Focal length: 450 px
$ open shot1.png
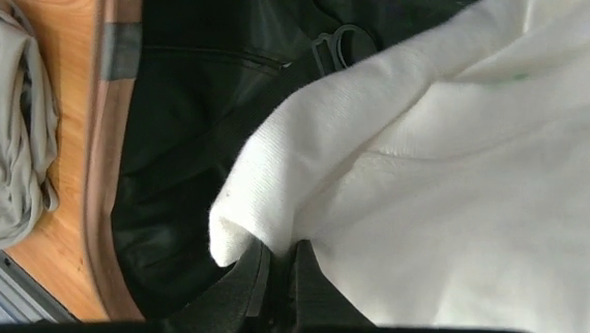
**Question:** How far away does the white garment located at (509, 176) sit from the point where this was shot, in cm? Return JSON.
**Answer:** {"result_cm": 18.4}

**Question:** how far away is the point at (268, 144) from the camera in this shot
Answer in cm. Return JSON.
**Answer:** {"result_cm": 13.2}

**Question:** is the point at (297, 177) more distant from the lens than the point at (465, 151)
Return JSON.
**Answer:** {"result": false}

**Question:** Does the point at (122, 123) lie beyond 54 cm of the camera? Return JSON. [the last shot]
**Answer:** {"result": false}

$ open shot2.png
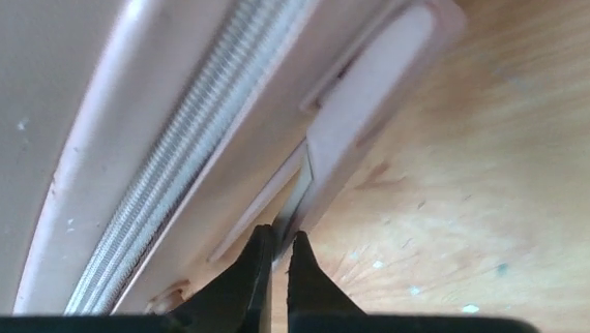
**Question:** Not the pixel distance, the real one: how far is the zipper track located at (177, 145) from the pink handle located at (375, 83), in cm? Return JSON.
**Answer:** {"result_cm": 6.1}

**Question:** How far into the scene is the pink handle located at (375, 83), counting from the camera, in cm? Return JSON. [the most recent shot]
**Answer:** {"result_cm": 11.8}

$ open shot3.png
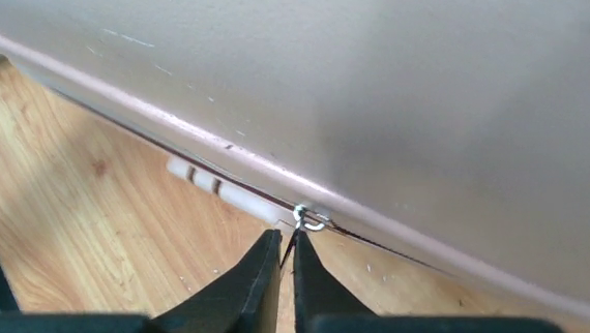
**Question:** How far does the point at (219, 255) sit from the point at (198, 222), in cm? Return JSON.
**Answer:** {"result_cm": 3.1}

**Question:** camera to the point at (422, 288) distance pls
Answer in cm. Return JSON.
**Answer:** {"result_cm": 23.5}

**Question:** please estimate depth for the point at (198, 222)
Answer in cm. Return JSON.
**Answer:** {"result_cm": 30.4}

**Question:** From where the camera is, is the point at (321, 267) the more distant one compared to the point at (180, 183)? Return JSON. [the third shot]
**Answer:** {"result": false}

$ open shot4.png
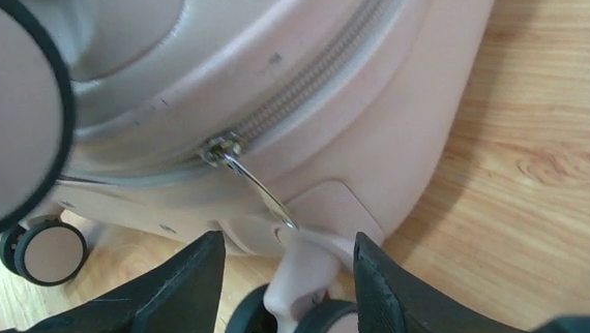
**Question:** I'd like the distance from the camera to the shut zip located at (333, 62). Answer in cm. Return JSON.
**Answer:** {"result_cm": 15.8}

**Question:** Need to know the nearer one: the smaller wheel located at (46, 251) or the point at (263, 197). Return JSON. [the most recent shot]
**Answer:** {"result": "point at (263, 197)"}

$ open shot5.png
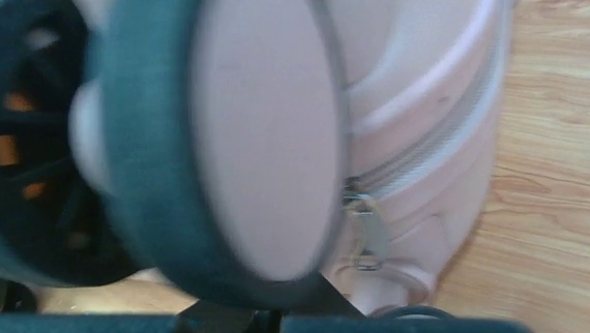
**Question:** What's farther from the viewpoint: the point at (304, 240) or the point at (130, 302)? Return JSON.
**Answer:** {"result": "point at (130, 302)"}

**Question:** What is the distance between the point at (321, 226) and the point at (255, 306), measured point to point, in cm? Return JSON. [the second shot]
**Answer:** {"result_cm": 15.4}

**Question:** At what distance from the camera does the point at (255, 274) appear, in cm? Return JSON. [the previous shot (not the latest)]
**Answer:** {"result_cm": 27.3}

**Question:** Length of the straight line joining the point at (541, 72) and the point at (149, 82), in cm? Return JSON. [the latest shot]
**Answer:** {"result_cm": 30.0}

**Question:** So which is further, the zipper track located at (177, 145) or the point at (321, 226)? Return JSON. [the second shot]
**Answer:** {"result": "point at (321, 226)"}

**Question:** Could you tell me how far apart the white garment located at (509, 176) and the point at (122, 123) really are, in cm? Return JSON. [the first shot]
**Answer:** {"result_cm": 21.4}

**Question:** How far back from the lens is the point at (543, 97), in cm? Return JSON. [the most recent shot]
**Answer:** {"result_cm": 28.1}

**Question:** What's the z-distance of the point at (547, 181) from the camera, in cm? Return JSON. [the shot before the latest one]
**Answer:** {"result_cm": 20.8}

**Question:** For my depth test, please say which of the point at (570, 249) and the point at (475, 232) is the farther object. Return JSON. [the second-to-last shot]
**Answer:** {"result": "point at (475, 232)"}

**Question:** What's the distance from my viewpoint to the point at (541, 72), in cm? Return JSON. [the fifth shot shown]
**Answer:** {"result_cm": 29.5}

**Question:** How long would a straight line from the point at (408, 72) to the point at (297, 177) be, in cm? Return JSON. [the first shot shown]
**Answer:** {"result_cm": 6.2}

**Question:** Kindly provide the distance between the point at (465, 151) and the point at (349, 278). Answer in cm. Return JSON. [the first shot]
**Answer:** {"result_cm": 6.9}

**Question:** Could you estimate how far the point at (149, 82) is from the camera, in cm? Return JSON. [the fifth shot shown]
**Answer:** {"result_cm": 6.4}

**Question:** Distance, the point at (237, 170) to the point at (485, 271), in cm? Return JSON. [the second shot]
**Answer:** {"result_cm": 11.3}

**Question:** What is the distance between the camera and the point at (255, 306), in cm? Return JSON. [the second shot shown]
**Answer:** {"result_cm": 8.2}

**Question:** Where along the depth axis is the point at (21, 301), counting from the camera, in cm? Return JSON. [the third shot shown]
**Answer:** {"result_cm": 33.8}

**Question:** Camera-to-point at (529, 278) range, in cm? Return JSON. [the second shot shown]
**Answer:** {"result_cm": 17.1}

